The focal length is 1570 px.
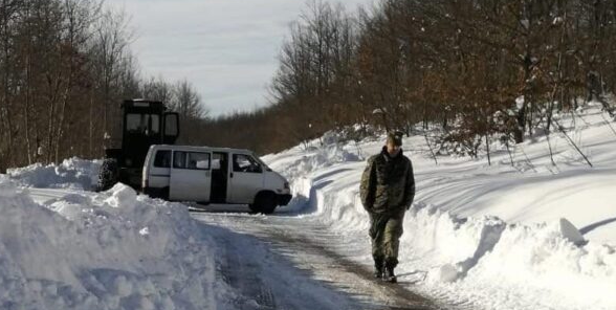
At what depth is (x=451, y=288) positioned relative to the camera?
18480 mm

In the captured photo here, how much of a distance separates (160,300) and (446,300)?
19.7 feet

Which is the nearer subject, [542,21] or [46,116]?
[542,21]

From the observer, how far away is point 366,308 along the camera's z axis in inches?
637

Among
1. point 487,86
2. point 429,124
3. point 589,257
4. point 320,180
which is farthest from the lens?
point 429,124

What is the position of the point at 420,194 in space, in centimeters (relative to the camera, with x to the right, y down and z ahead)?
(232, 81, 3234)

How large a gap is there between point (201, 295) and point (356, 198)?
822 inches

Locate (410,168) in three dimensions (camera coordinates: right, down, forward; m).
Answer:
(1.31, 0.17, 20.18)

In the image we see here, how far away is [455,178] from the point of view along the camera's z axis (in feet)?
112

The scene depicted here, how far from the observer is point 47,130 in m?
74.7

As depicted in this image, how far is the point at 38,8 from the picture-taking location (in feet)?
227

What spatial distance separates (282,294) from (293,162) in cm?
5105

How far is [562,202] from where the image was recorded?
72.4ft

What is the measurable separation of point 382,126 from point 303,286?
5634 centimetres

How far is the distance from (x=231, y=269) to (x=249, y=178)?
19377 mm

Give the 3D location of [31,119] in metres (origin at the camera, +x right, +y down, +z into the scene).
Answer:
(-12.07, -1.54, 68.20)

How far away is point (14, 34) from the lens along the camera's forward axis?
214 feet

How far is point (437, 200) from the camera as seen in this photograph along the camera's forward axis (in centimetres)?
2941

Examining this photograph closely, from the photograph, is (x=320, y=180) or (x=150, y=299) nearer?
(x=150, y=299)

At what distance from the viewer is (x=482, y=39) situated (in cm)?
4291

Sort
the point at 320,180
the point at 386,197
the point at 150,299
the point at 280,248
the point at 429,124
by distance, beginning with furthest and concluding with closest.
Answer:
the point at 429,124, the point at 320,180, the point at 280,248, the point at 386,197, the point at 150,299

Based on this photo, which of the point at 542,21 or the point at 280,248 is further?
the point at 542,21

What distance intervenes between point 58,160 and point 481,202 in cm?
4737
